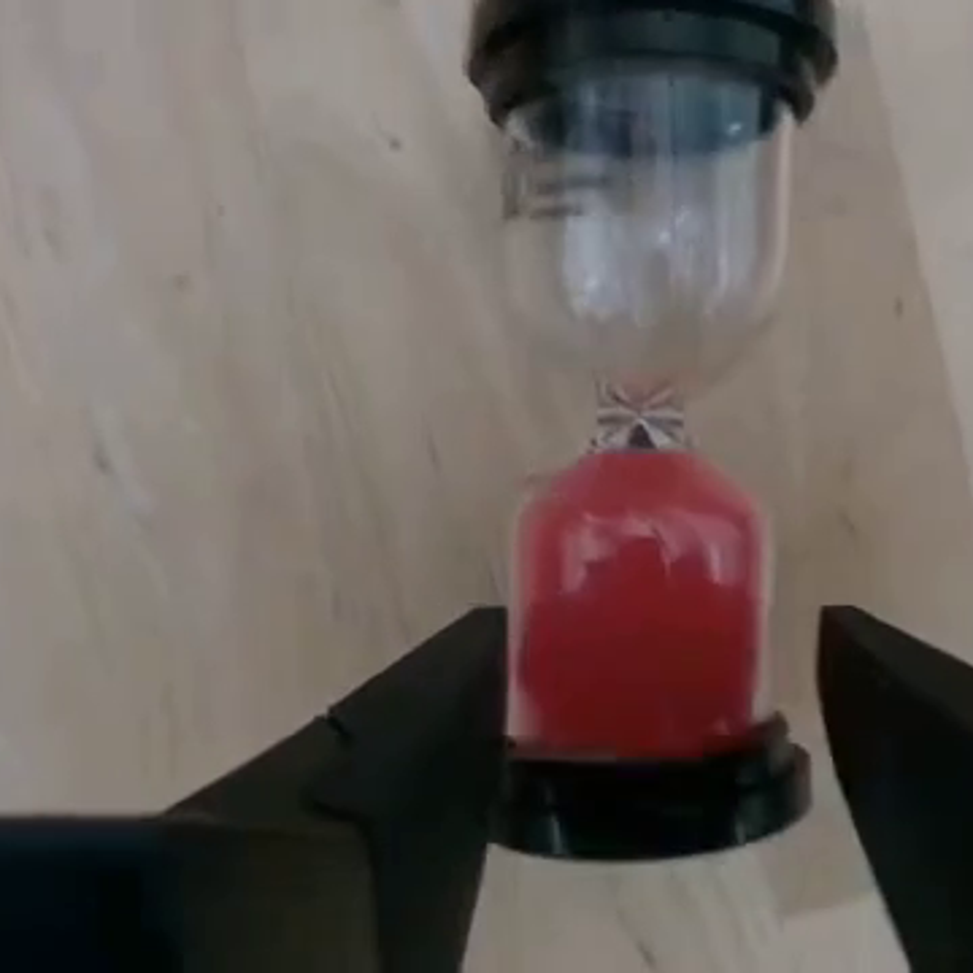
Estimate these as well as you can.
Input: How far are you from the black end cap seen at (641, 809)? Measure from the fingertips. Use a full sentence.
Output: From the end effector fingertips to the black end cap seen at (641, 809) it is 2.5 centimetres.
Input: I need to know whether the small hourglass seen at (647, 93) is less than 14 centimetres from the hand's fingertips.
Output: yes
